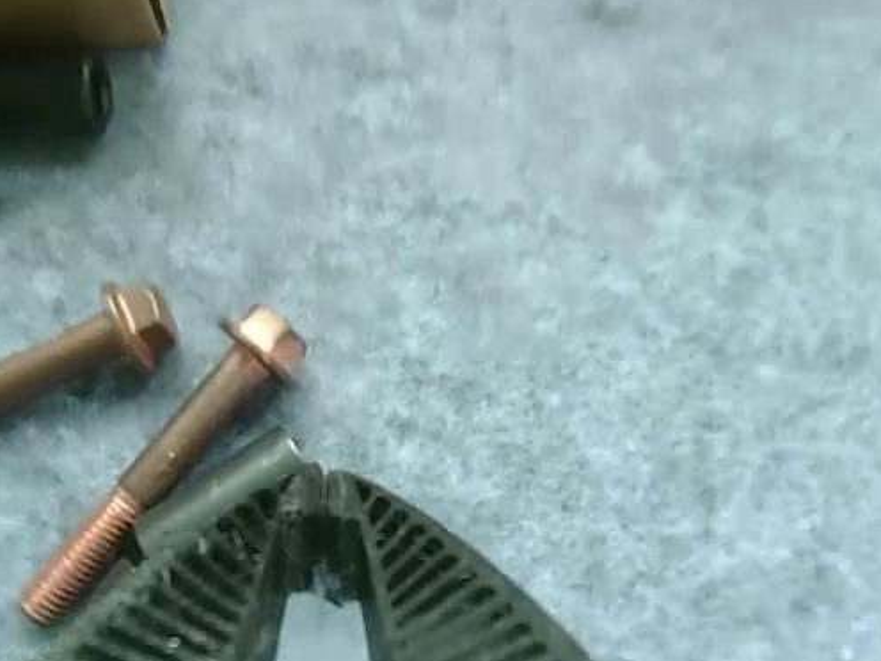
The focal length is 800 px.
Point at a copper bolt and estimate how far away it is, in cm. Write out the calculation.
Location: (265, 350)
Edge pixels: (25, 591), (286, 322)
Apparent size = √((286 - 25)² + (591 - 322)²) = 375 px
Real size ≈ 7.2 cm
Distance = focal length · real size / apparent size = 800 · 7.2 / 375 = 15.4 cm
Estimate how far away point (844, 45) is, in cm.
20.0
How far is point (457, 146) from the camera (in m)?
0.189
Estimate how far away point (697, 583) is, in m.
0.165
